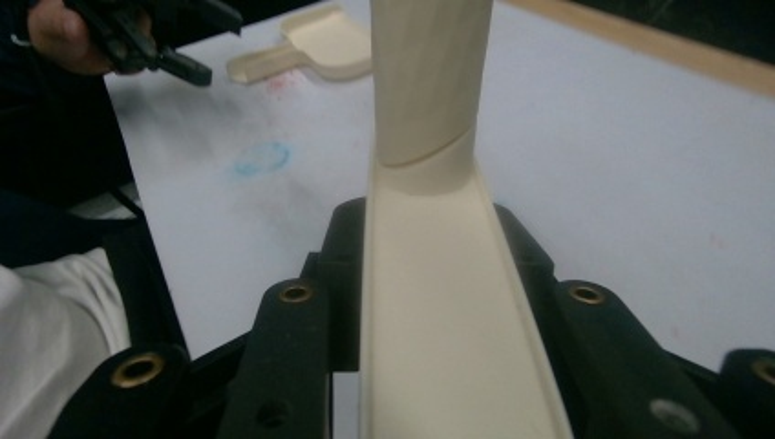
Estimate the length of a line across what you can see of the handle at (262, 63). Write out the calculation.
Actual size ≈ 8.5 cm
Edges: (229, 75), (300, 51)
Size in the image = √((300 − 229)² + (75 − 51)²) = 75 px
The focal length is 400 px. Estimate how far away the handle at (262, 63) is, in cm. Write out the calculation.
Depth = focal length × actual size ÷ size in the image = 400 × 8.5 ÷ 75 = 45.3 cm
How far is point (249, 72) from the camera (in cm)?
43.9
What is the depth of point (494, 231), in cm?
8.8
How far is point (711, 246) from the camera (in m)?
0.252
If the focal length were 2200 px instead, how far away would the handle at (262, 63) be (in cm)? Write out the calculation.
Depth = focal length × actual size ÷ size in the image = 2200 × 8.5 ÷ 75 = 249.3 cm
